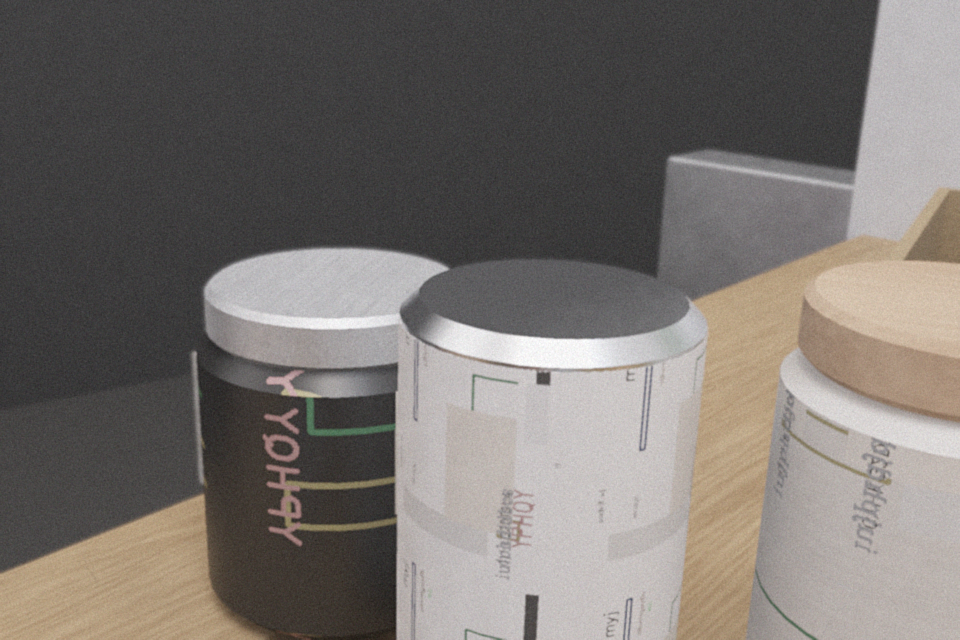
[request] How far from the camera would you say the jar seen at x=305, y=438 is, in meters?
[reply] The camera is 0.28 m from the jar seen at x=305, y=438.
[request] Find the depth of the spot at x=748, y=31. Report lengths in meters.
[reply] Roughly 3.29 m.
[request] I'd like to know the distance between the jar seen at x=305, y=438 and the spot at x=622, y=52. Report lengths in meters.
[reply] ~2.89 m
